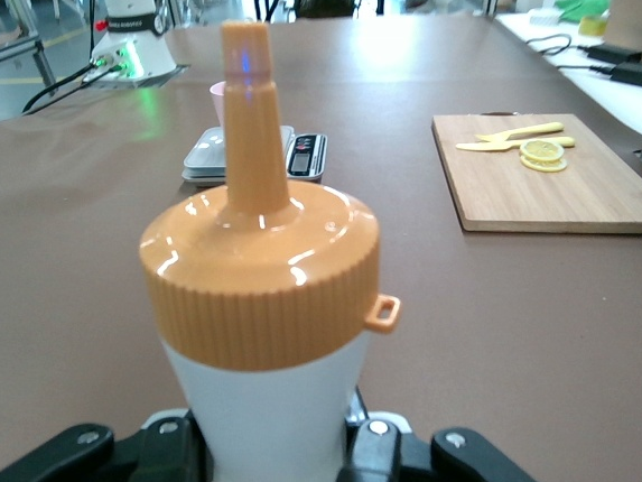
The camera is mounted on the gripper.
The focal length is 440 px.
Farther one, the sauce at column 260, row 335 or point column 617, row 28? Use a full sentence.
In this photo, of the sauce at column 260, row 335 and point column 617, row 28, the more distant one is point column 617, row 28.

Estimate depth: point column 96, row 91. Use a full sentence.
Relative to the camera, point column 96, row 91 sits at a depth of 104 cm.

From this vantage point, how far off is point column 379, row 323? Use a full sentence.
In this image, the depth of point column 379, row 323 is roughly 9 cm.

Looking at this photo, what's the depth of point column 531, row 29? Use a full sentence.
Seen from the camera, point column 531, row 29 lies at a depth of 133 cm.

